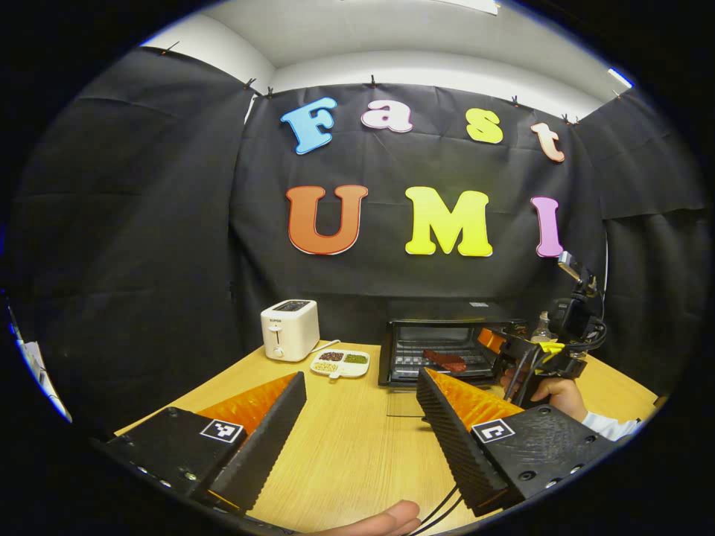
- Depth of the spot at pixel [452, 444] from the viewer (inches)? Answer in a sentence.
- The distance from the camera to the spot at pixel [452, 444] is 2.6 in.
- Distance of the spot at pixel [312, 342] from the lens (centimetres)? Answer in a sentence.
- In this image, the depth of the spot at pixel [312, 342] is roughly 67.1 cm.
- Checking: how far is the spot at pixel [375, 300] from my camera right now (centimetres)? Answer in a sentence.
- The estimated depth of the spot at pixel [375, 300] from the camera is 81.5 cm.
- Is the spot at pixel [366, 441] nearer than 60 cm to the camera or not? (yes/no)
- yes
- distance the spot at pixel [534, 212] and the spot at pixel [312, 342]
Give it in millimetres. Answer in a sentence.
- In the real scene, the spot at pixel [534, 212] and the spot at pixel [312, 342] are separated by 962 mm, point to point.
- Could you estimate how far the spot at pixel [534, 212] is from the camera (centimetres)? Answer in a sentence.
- The camera sees the spot at pixel [534, 212] at a depth of 71.5 cm.
